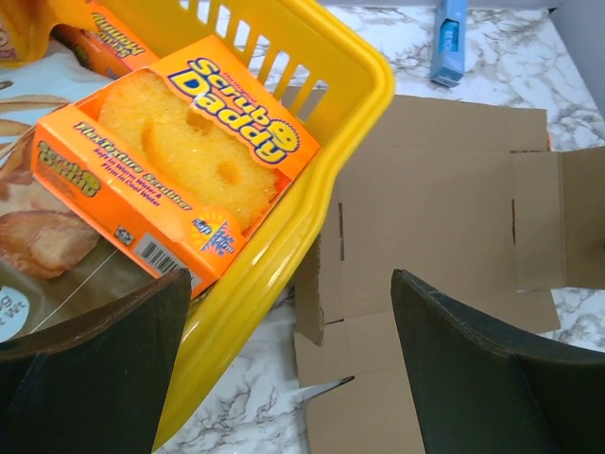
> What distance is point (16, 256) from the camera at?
Its depth is about 17.3 centimetres.
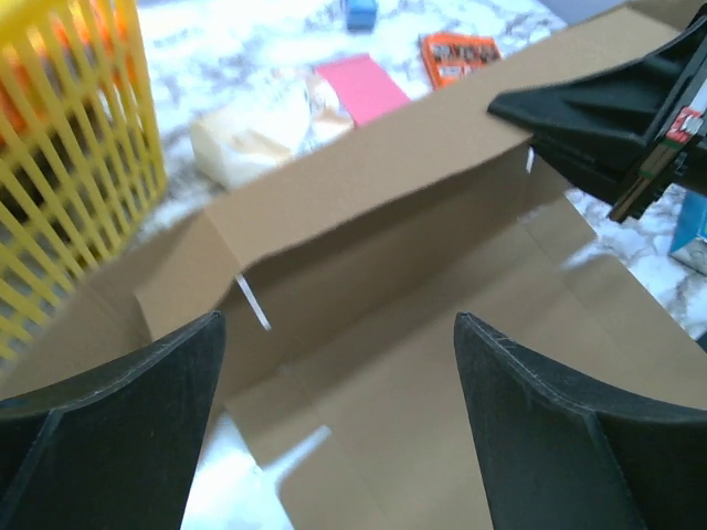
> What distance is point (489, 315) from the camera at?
Its depth is about 40.4 centimetres.
